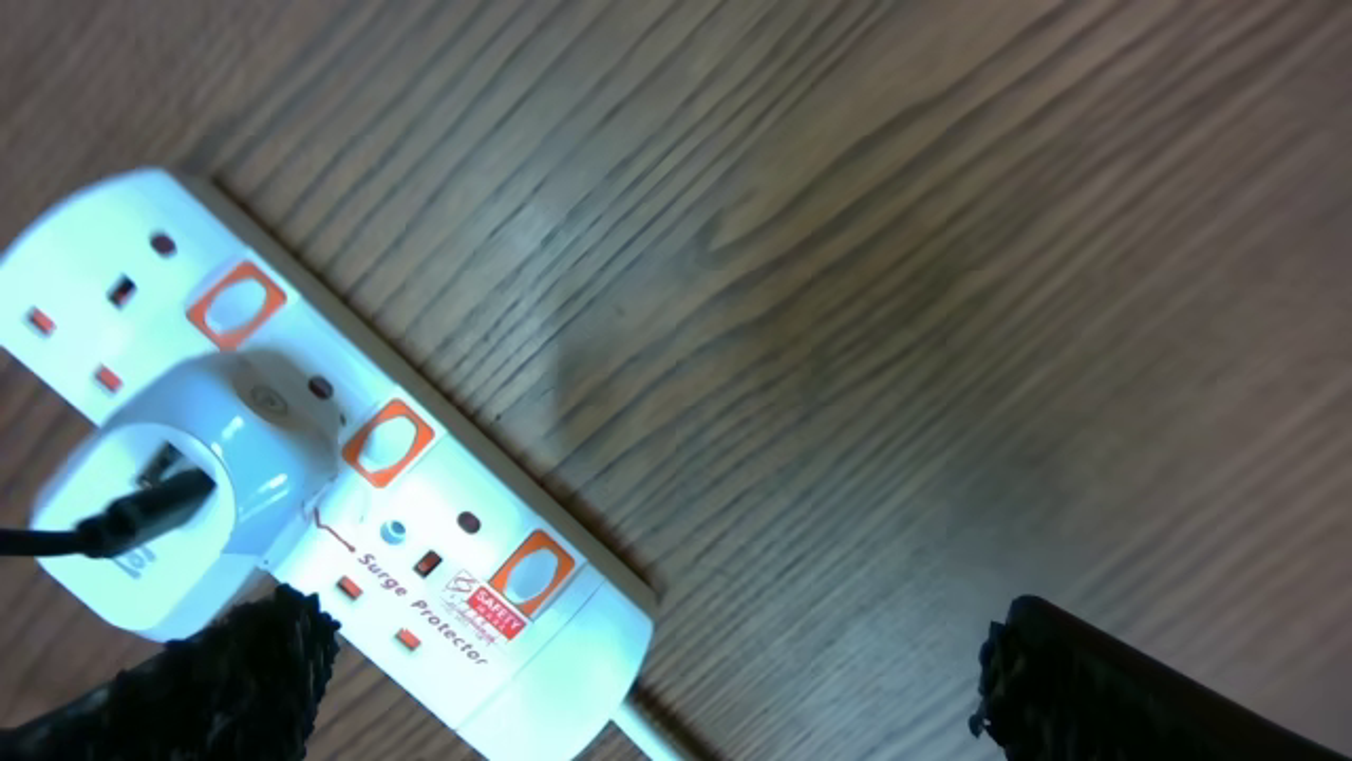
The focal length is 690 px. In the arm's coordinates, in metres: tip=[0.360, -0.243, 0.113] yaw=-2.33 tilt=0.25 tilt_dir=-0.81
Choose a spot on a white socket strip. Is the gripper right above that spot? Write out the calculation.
White socket strip: pixel (480, 595)
Where the gripper would land: (666, 426)
Offset right in the image ~ -0.052 m
Offset up in the image ~ -0.042 m
Image right, in the arm's axes = (cos(yaw), sin(yaw)) = (cos(-2.33), sin(-2.33)) = (-0.688, -0.725)
Image up, in the arm's axes = (-sin(yaw), cos(yaw)) = (0.725, -0.688)
Move = offset right * image right + offset up * image up = -0.052 * (-0.688, -0.725) + (-0.042) * (0.725, -0.688) = (0.005, 0.067) m
Goal = tip + move = (0.360, -0.243) + (0.005, 0.067) = (0.365, -0.176) m
Length of the move = sqrt(0.005**2 + 0.067**2) = 0.067 m
Lined up (within 0.02 m)? 0.067 >= 0.02, so no
